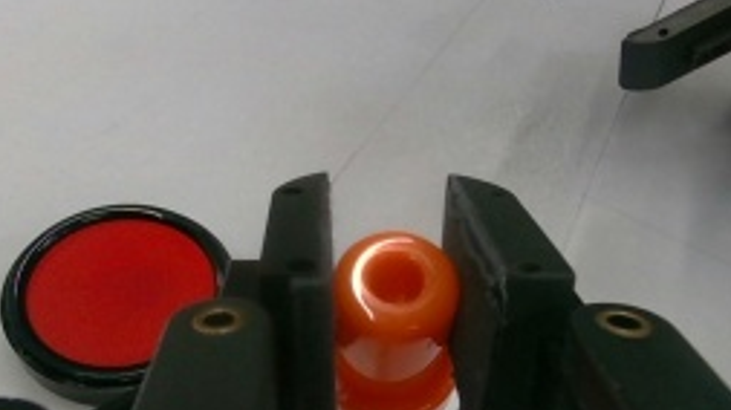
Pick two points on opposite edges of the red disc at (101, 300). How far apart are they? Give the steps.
Physical size ≈ 5.3 cm
Opposite edges: (52, 350), (173, 229)
Size in pixels = √((173 - 52)² + (350 - 229)²) = 171 px
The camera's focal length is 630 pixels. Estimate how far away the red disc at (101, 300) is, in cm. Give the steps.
Depth = focal length × physical size / size in pixels = 630 × 5.3 / 171 = 19.5 cm
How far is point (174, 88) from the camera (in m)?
0.267
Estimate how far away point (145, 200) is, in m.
0.225
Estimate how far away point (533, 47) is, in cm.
33.4
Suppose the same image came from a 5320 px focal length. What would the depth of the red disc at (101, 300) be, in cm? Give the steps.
Depth = focal length × physical size / size in pixels = 5320 × 5.3 / 171 = 164.9 cm
